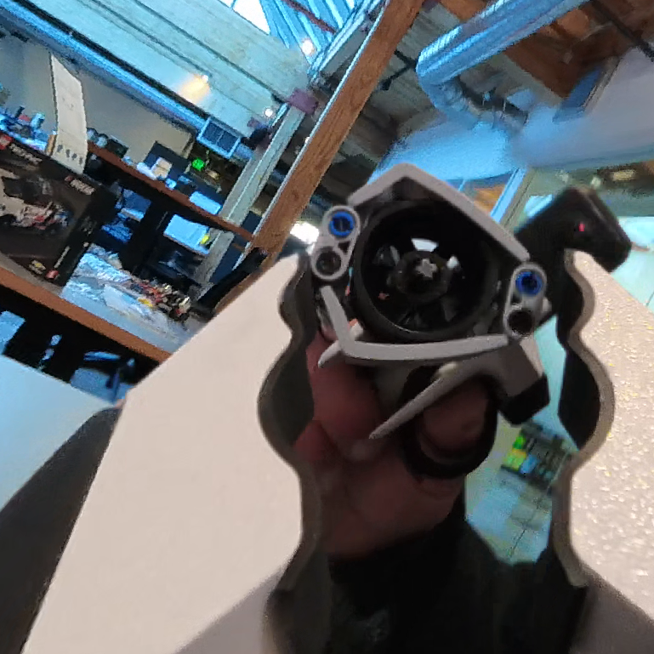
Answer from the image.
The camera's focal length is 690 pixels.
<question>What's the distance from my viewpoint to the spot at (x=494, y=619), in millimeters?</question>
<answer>About 342 millimeters from the camera.</answer>
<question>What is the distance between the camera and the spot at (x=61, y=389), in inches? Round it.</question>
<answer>Somewhere near 26 inches.</answer>
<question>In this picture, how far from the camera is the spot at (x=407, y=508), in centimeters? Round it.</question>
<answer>Depth: 26 centimeters.</answer>
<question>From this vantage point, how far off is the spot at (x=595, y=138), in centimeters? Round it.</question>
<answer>It's about 380 centimeters away.</answer>
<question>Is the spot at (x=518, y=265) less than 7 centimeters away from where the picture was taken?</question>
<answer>nope</answer>
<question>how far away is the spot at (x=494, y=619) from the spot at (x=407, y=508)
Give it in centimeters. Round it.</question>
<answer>13 centimeters or so.</answer>
